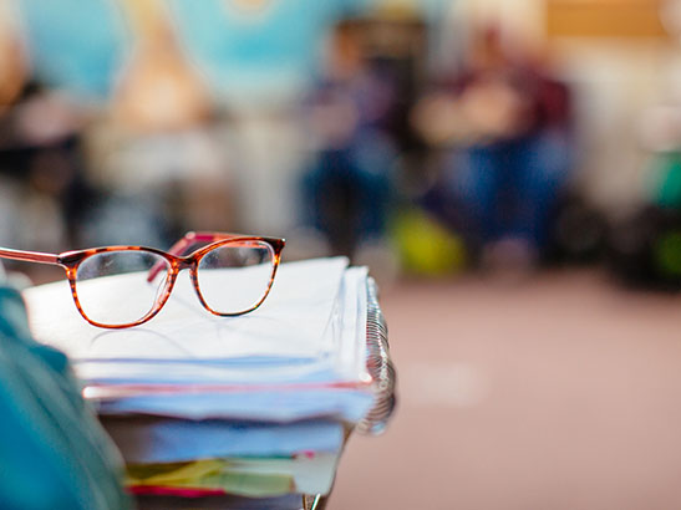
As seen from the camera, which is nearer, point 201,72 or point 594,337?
point 594,337

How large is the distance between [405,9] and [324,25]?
0.48m

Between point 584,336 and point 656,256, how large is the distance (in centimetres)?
94

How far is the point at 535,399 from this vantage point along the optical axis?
2.34 m

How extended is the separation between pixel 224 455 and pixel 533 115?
13.7 feet

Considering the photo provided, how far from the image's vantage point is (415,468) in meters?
1.87

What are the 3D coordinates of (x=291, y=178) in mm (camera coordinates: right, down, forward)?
(-283, -446, 5043)

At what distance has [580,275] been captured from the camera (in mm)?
4268

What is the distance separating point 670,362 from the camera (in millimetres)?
2699

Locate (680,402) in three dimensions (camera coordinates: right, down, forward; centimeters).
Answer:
(89, 39, 232)

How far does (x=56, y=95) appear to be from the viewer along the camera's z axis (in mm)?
4684

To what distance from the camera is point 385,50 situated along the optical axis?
16.0ft

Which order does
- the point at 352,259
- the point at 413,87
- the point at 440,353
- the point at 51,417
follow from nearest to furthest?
1. the point at 51,417
2. the point at 440,353
3. the point at 352,259
4. the point at 413,87

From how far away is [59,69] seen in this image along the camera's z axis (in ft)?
16.9

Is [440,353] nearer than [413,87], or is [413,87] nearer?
[440,353]

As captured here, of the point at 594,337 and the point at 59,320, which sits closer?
the point at 59,320

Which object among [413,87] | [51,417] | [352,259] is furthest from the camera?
[413,87]

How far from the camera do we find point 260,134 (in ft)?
17.1

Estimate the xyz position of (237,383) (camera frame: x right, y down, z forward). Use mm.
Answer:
(-58, 73, 487)

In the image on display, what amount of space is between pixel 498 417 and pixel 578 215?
99.6 inches

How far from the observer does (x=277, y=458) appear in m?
0.50

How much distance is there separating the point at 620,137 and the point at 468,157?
47.0 inches

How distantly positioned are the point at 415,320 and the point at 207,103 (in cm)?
228
